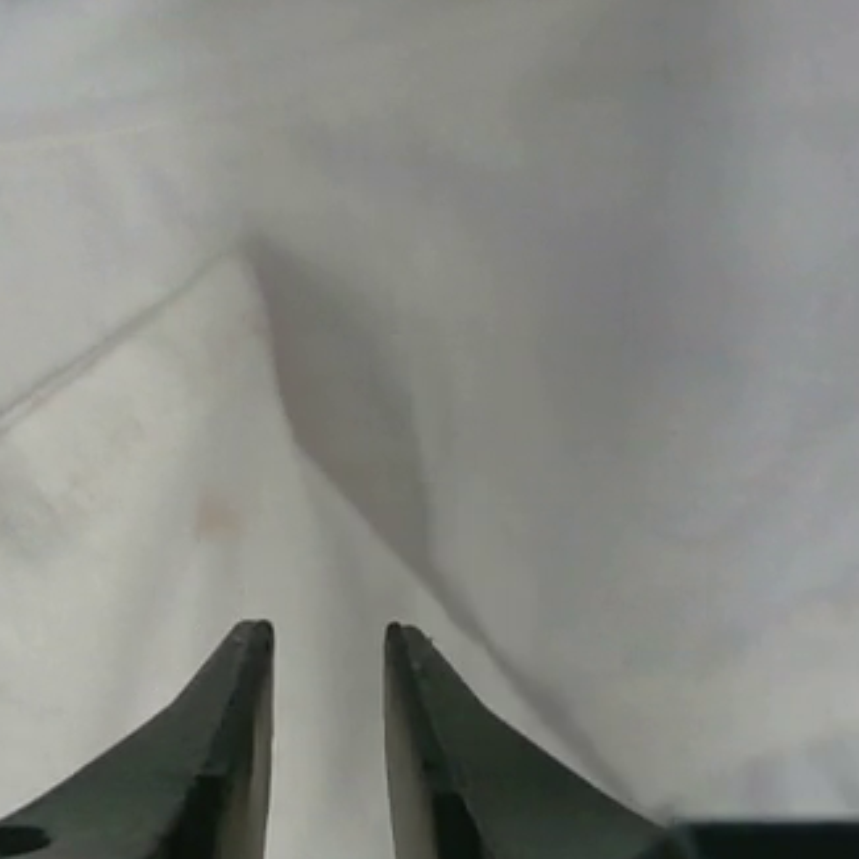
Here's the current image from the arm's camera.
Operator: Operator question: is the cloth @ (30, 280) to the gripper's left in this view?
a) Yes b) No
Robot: a
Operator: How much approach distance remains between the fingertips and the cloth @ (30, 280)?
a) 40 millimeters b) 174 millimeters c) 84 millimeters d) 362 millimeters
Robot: c
